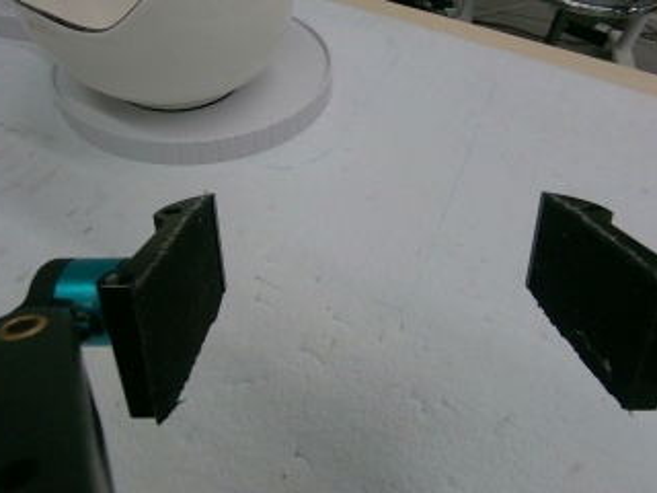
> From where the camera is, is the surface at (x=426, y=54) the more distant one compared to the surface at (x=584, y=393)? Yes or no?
yes
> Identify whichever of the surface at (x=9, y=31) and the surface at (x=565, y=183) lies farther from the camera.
the surface at (x=9, y=31)
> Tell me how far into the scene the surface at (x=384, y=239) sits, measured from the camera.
approx. 21.1 cm
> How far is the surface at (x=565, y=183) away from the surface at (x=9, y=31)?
approx. 36.9 cm
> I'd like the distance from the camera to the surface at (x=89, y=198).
approx. 21.8 cm
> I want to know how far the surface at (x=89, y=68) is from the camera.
approx. 20.3 cm
